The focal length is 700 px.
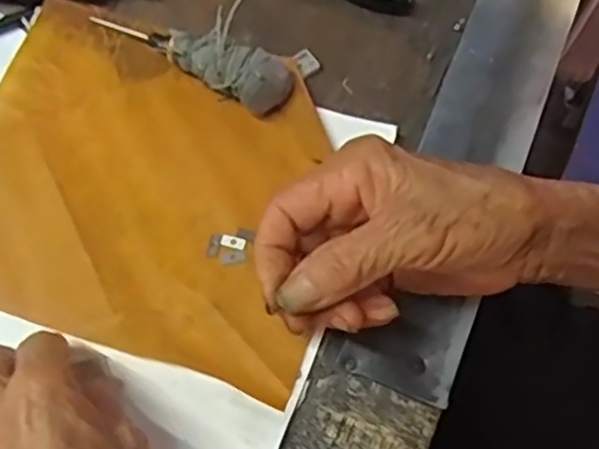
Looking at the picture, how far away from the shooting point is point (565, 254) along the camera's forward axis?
0.29 m

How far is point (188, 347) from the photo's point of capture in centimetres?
31.6

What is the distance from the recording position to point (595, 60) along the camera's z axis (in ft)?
4.14

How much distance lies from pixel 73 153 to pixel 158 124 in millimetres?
47

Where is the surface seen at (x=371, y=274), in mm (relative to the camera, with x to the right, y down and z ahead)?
(27, 19, 265)

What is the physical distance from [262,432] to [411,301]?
90mm

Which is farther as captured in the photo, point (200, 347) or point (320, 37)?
point (320, 37)

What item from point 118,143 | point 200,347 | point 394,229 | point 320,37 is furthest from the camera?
point 320,37

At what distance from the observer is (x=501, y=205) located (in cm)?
26.6

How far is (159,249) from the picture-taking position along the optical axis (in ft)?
1.12

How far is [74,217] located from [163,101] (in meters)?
0.08

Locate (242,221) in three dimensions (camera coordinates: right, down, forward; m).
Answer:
(-0.029, -0.001, 0.348)

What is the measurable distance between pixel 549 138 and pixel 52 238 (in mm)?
909

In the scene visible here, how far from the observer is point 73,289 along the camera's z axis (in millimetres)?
326

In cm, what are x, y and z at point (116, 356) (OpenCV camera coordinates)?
(-8.4, 6.1, 31.6)

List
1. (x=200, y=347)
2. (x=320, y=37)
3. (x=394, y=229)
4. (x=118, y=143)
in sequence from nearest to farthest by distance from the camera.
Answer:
(x=394, y=229) → (x=200, y=347) → (x=118, y=143) → (x=320, y=37)

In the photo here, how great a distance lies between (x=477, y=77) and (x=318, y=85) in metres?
0.08

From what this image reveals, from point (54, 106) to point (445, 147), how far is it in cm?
20.8

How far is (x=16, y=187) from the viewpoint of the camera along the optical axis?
0.35 meters

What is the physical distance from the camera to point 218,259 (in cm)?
33.9

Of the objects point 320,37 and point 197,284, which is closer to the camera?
point 197,284

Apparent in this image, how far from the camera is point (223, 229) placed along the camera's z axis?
34.6 cm

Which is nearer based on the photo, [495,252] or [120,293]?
[495,252]
